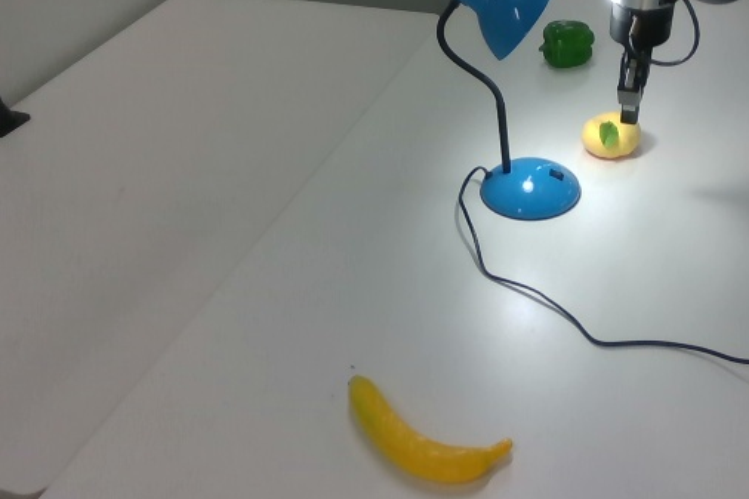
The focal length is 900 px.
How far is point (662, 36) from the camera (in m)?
1.08
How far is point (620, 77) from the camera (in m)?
1.14
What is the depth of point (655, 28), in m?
1.07
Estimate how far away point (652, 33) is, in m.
1.07
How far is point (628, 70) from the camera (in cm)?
110.2
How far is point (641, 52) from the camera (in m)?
1.09
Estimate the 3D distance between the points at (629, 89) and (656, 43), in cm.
6.2
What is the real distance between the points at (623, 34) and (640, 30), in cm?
2.2
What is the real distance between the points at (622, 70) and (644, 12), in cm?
7.8
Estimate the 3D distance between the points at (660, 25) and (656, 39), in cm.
1.7
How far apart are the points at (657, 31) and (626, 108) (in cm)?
12.6
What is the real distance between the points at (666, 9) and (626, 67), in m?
0.08
